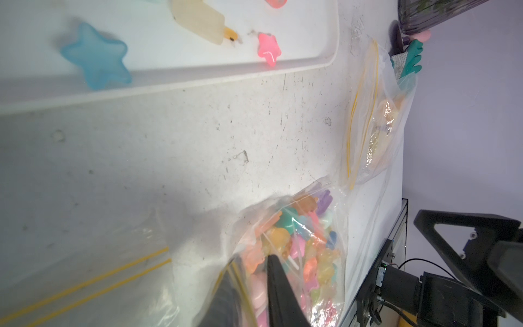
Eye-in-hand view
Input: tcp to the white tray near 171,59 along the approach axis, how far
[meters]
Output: 0.039
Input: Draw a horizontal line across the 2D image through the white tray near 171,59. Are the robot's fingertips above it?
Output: no
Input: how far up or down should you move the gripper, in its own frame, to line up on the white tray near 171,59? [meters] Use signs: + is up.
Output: 0.089
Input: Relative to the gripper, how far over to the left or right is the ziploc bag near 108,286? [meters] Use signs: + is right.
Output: -0.067
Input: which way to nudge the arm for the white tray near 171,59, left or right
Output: left
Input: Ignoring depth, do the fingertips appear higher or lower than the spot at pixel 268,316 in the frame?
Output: higher
